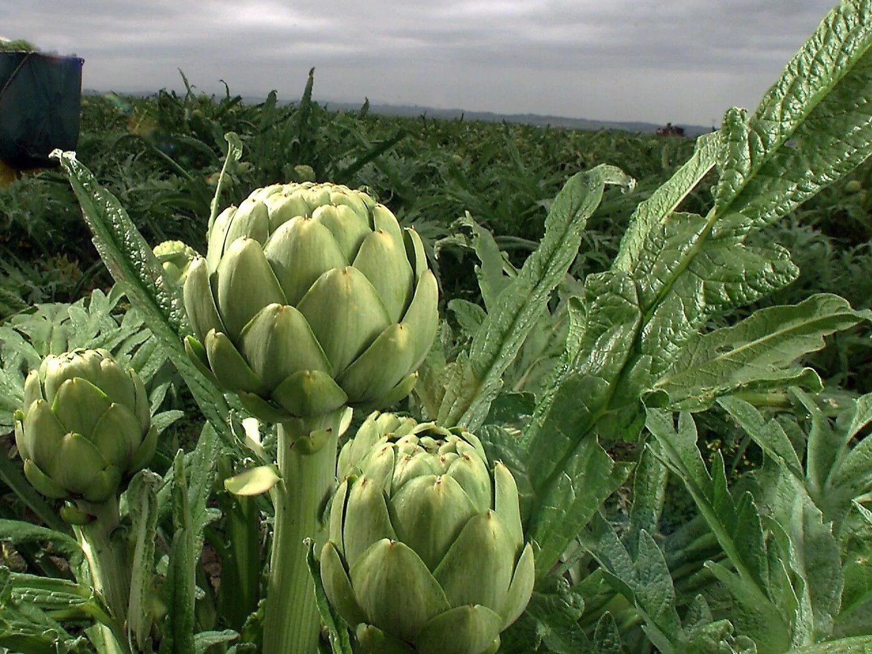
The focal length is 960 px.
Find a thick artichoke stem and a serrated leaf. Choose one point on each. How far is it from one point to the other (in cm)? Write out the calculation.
Thick artichoke stem: pixel (106, 560), depth ~ 49.8 cm
Serrated leaf: pixel (146, 287), depth ~ 48.7 cm
Gap in the image plane ~ 14.3 cm
Depth gap = 49.8 - 48.7 = 1.1 cm
Total distance = sqrt(gap in the image plane**2 + depth gap**2) = sqrt(14.3**2 + 1.1**2) = 14.3 cm
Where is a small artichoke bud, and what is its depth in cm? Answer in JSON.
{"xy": [84, 426], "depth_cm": 48.9}
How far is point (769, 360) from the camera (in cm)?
47.8
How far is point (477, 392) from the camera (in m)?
0.464
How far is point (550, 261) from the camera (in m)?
0.482
